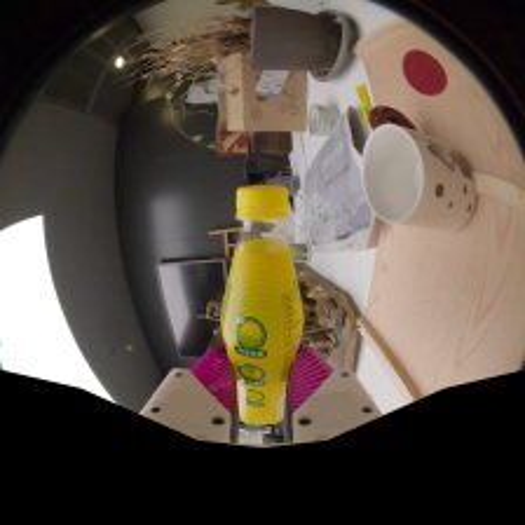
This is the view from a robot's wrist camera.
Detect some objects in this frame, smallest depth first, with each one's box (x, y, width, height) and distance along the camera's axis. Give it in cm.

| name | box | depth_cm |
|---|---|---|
| brown round object | [368, 105, 49, 26] | 14.0 |
| clear glass jar | [309, 105, 31, 31] | 35.2 |
| cardboard box | [225, 54, 82, 77] | 52.7 |

